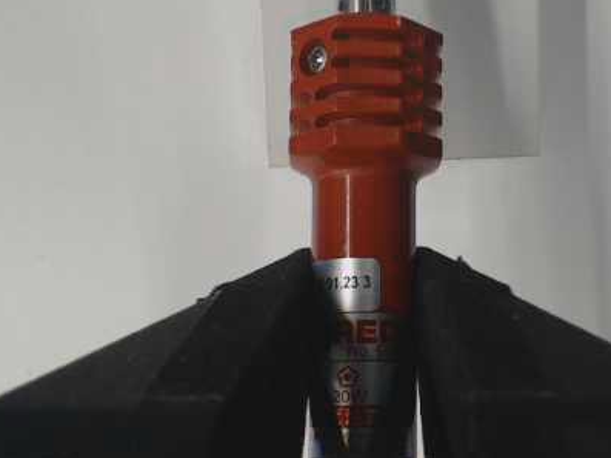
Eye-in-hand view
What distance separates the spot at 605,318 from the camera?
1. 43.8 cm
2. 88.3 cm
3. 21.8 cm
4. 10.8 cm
3.
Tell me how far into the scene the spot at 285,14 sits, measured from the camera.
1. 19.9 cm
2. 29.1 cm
1.
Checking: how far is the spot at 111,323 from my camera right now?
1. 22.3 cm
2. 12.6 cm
1.
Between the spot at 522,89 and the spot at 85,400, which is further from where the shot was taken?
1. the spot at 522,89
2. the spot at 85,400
1.
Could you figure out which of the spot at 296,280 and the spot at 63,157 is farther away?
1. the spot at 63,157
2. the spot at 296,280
1.
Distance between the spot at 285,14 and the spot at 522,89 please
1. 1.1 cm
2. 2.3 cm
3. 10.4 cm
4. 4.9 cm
4.
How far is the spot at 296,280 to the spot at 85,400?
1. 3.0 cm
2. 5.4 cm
2.
